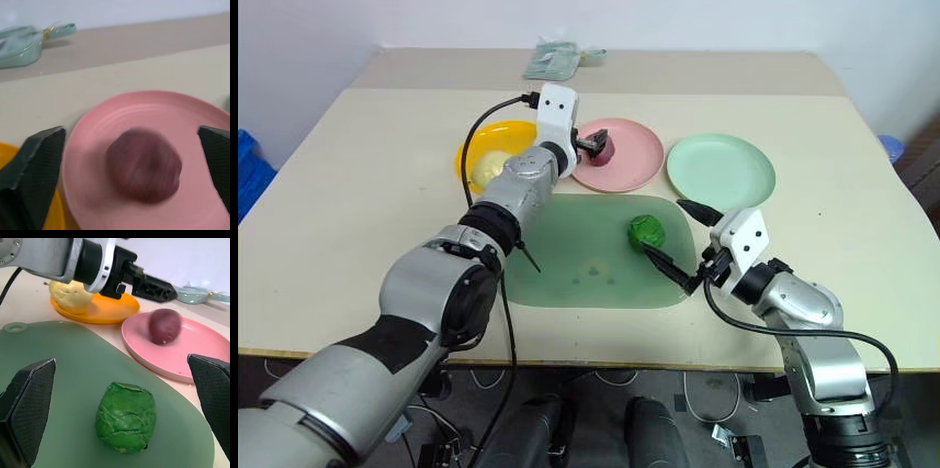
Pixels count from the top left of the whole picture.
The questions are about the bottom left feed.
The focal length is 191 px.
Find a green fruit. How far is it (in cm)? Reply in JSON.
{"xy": [125, 416], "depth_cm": 15.1}
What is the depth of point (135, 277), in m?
0.230
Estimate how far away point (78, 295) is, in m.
0.346
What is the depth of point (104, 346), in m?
0.305
